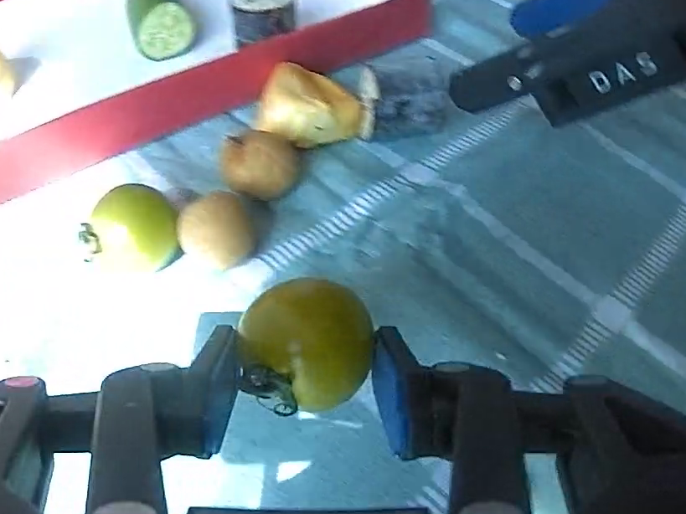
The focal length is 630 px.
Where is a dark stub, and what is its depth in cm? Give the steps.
Location: (263, 12)
Edges: (233, 16), (296, 5)
Size in the image = sqrt((296 - 233)^2 + (16 - 5)^2) = 64 px
Real size ≈ 3.3 cm
Depth = focal length * real size / size in the image = 630 * 3.3 / 64 = 32.5 cm
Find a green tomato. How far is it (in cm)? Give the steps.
Location: (305, 342)
Edges: (259, 296), (362, 383)
Size in the image = sqrt((362 - 259)^2 + (383 - 296)^2) = 135 px
Real size ≈ 3.1 cm
Depth = focal length * real size / size in the image = 630 * 3.1 / 135 = 14.5 cm
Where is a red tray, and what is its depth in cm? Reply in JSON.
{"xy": [127, 125], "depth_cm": 26.7}
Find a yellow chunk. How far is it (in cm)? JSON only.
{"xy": [312, 104], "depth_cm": 26.0}
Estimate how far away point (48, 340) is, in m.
0.201
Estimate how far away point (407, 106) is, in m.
0.265
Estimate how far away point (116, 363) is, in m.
0.194
